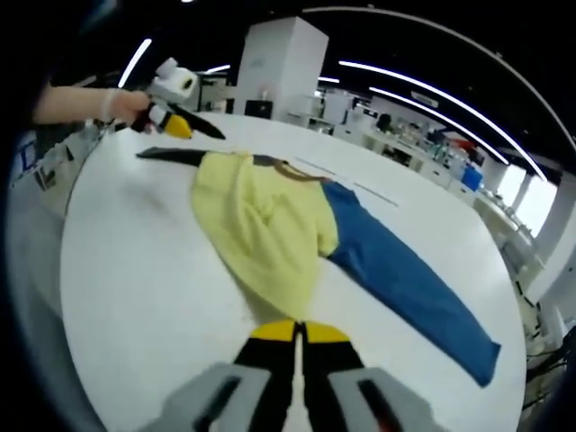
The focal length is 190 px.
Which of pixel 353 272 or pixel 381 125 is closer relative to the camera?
pixel 353 272

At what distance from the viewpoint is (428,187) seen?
618mm

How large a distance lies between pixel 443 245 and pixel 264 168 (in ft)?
1.339

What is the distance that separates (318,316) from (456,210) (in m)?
0.707

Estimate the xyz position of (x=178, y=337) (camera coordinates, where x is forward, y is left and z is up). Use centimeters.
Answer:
(10.8, 9.1, -8.2)

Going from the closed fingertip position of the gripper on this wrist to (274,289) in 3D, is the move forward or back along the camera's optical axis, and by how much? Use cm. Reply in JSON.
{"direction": "forward", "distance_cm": 3.6}

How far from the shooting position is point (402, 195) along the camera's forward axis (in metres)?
0.448

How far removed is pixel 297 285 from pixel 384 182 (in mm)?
459

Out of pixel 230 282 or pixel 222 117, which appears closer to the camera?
pixel 230 282

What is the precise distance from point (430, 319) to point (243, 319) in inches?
8.09

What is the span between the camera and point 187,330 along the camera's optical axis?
0.378 ft

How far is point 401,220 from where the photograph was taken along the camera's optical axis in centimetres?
33.8

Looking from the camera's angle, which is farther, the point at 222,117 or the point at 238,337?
the point at 222,117

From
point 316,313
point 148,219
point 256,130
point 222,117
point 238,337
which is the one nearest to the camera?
point 238,337

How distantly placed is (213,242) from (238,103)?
3.351m

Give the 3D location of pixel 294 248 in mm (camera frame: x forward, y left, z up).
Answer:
(203, 2, -19)

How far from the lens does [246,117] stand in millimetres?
1066

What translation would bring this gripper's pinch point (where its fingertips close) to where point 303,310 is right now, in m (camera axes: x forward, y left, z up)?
(0.029, 0.005, -0.015)

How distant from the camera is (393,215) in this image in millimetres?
345

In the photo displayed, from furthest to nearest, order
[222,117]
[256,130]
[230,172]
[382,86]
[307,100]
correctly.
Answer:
[382,86] → [307,100] → [222,117] → [256,130] → [230,172]

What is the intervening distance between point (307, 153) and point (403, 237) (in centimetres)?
39.2

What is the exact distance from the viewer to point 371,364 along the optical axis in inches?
4.87

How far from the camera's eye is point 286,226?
227mm

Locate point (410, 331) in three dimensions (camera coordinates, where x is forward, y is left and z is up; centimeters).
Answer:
(15.3, -12.0, -10.6)

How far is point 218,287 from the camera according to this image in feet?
0.497

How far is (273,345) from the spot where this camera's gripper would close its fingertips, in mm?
56

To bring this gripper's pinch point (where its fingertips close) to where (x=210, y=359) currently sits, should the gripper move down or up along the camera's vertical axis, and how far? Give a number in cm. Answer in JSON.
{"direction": "down", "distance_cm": 3.7}
